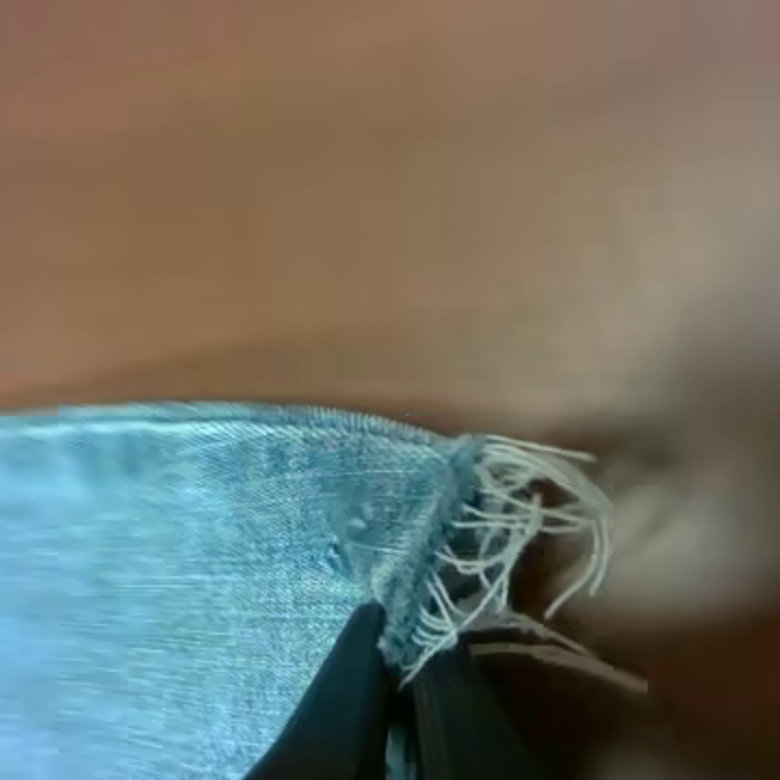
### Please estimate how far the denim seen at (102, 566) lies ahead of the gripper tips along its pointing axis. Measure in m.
Approximately 0.042 meters.

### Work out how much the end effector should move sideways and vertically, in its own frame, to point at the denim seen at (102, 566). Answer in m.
It's 0.060 meters to the left and 0.021 meters down.

